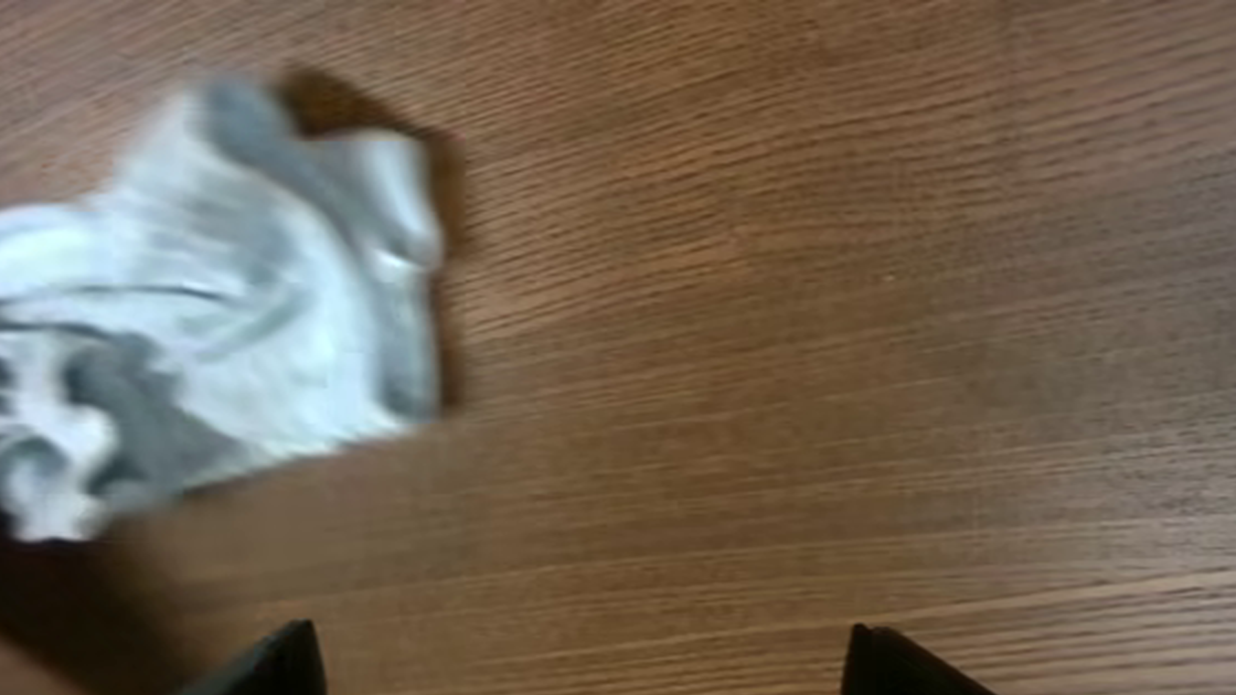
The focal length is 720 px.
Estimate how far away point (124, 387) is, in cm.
26.6
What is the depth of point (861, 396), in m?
0.21
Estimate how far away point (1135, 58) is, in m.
0.18
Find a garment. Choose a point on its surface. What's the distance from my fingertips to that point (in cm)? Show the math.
Where the fingertips would meet: at (598, 657), depth ≈ 9.5 cm
Garment: at (168, 329), depth ≈ 25.5 cm
Forward = object depth − fingertip depth = 25.5 − 9.5 = 16.0 cm
Right of the fingertips ≈ -15.5 cm
Down from the fingertips ≈ -5.8 cm
Total distance = √(forward² + right² + down²) = √(16.0² + (-15.5)² + (-5.8)²) = 23.0 cm
